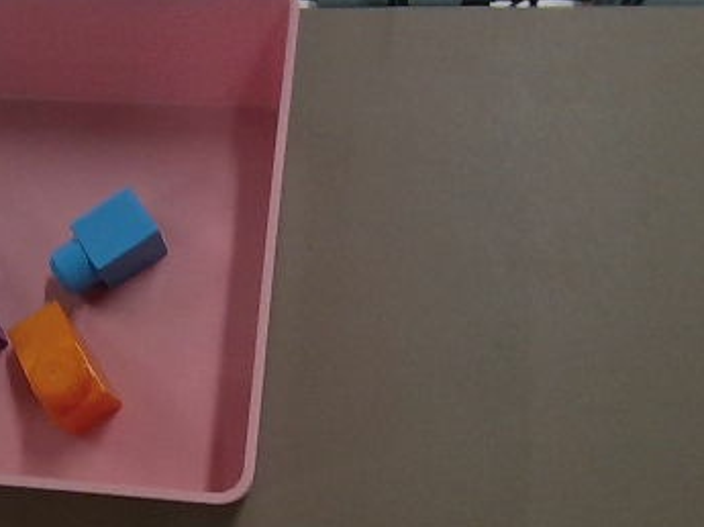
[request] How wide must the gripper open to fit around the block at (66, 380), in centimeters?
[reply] 3.2 cm
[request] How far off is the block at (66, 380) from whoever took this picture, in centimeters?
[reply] 45.9 cm
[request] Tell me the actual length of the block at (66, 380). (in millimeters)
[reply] 64 mm
